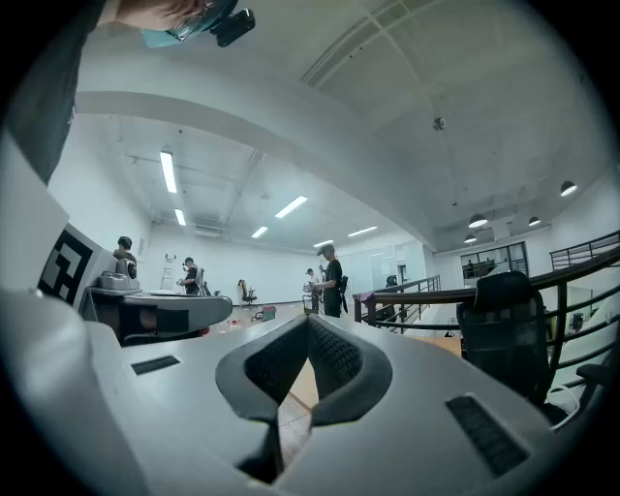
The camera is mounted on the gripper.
The distance between the lens and the spot at pixel (x=230, y=282) is 5.3 m.
The spot at pixel (x=290, y=299) appears at a camera distance of 6.4 m.
Between the spot at pixel (x=282, y=139) and the spot at pixel (x=280, y=184), the one lying at greater depth is the spot at pixel (x=280, y=184).
The spot at pixel (x=317, y=149) appears at a camera distance of 1.2 m.
